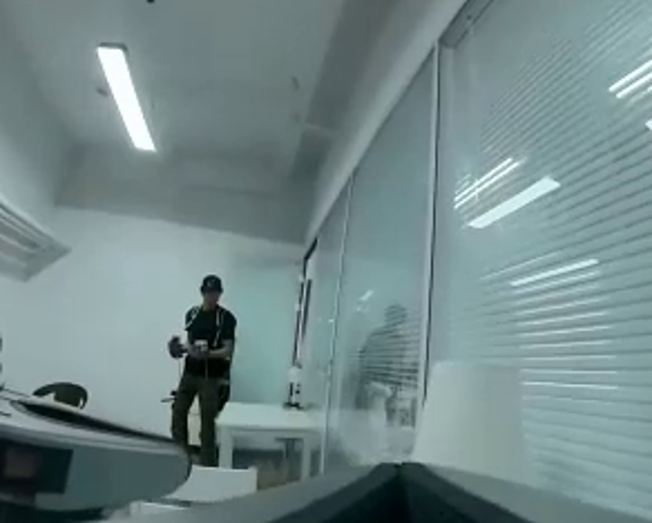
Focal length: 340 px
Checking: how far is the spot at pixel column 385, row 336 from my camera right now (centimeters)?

117.8 cm

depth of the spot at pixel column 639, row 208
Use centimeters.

34.3 cm

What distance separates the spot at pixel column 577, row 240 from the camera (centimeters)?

44.8 cm

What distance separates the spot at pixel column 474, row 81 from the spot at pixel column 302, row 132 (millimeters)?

2825 mm

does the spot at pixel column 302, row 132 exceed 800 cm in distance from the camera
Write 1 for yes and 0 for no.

0

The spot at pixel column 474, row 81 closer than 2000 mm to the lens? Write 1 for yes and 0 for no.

1

